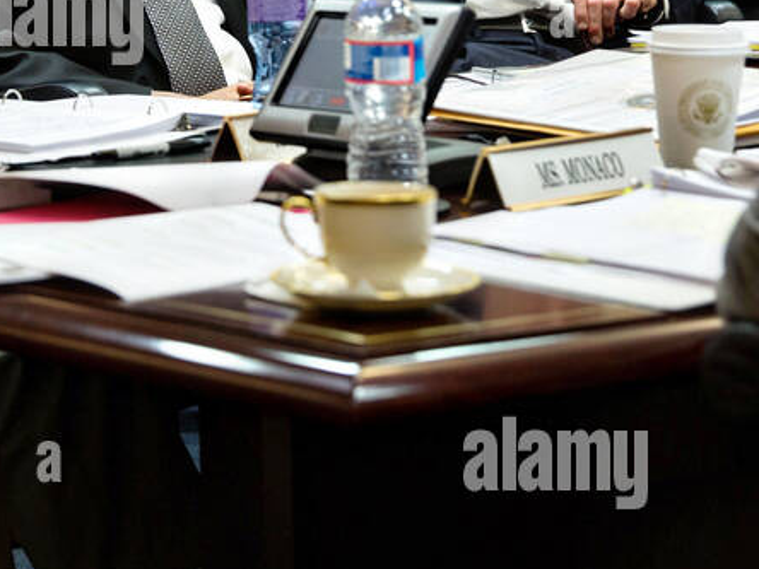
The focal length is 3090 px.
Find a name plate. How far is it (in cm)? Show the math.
Pixel: (570, 168)
Edge pixels: (493, 178), (658, 156)
Span in the image = √((658 − 493)² + (178 − 156)²) = 166 px
True span ≈ 14.1 cm
Distance = focal length × true span / span in the image = 3090 × 14.1 / 166 = 262.5 cm
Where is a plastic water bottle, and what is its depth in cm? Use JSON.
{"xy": [385, 81], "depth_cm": 255.7}
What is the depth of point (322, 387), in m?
2.079
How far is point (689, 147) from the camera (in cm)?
267.4
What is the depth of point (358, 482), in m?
2.399
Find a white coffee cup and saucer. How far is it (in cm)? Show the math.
Pixel: (368, 250)
Edge pixels: (248, 287), (481, 277)
Span in the image = √((481 − 248)² + (287 − 277)²) = 233 px
True span ≈ 16.7 cm
Distance = focal length × true span / span in the image = 3090 × 16.7 / 233 = 221.5 cm
